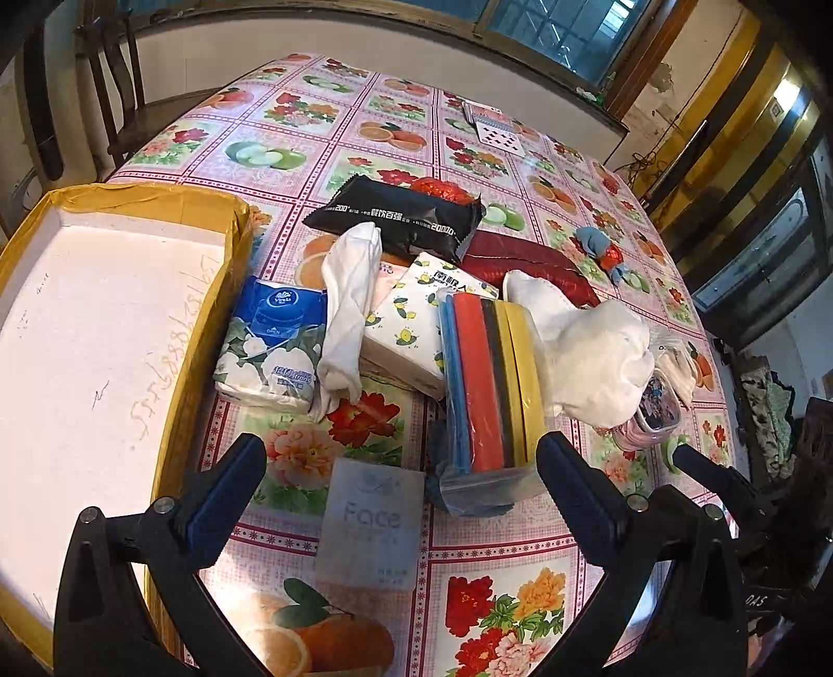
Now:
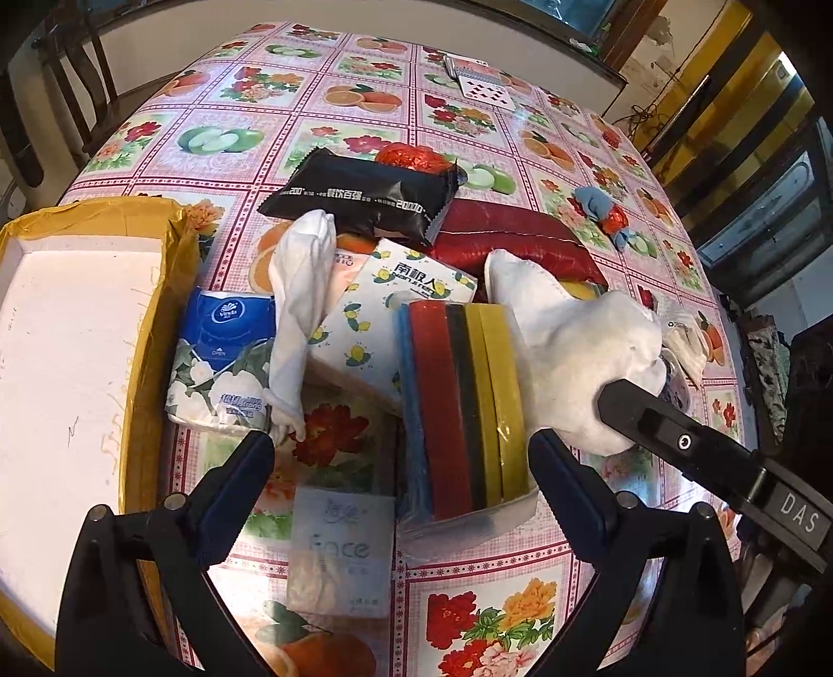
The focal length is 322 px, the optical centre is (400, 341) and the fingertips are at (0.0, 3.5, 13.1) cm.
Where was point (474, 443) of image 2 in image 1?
[504, 409]
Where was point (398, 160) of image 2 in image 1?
[430, 191]
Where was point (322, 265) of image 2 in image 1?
[373, 266]
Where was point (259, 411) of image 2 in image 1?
[308, 384]
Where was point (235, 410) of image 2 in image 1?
[286, 381]
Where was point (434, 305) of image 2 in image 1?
[472, 298]
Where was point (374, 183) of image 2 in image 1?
[412, 207]
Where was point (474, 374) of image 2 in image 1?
[503, 354]
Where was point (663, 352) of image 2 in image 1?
[656, 370]
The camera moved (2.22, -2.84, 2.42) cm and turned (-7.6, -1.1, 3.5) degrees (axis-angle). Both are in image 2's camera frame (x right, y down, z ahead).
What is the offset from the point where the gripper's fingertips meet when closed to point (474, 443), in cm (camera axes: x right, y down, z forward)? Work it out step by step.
Same point in image 1: (504, 409)
Lens distortion: small
Corrected for the turn = (504, 409) rotated by (7.6, 1.1, -3.5) degrees = (512, 359)
Parallax in y = 359 - 443 = -84 px
Pixels from centre = 359 - 341 = 18 px
Depth = (focal length * move down - pixels from centre * move ahead) / parallax = (322 * (-2.84) - 18 * 2.42) / (-84) = (-914.48 - 43.56) / (-84) = -958.04 / (-84) = 11.4 cm
Right of the camera ~ 2.8 cm
Down from the camera ~ 3.8 cm
Offset = (right, down, depth) - fingertips = (2.8, 3.8, 11.4) - (0.0, 3.5, 13.1) = (2.8, 0.3, -1.7) cm
Would the fingertips close on that exact spot? maybe
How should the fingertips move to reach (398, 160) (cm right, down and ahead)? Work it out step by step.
Same point in image 1: (430, 191)
Lens distortion: too large to triangulate
Depth ~ 20.4 cm
Right of the camera ~ -0.2 cm
Down from the camera ~ -12.9 cm
Offset = (right, down, depth) - fingertips = (-0.2, -12.9, 20.4) - (0.0, 3.5, 13.1) = (-0.2, -16.4, 7.3) cm
Would the fingertips close on that exact spot? no
